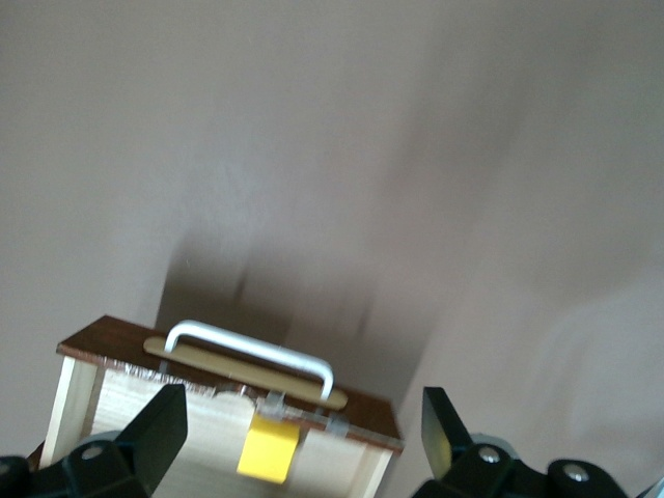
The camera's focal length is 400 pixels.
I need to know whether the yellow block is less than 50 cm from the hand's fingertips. Yep
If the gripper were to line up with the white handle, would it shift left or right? Left
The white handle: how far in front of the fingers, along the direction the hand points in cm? About 22.1 cm
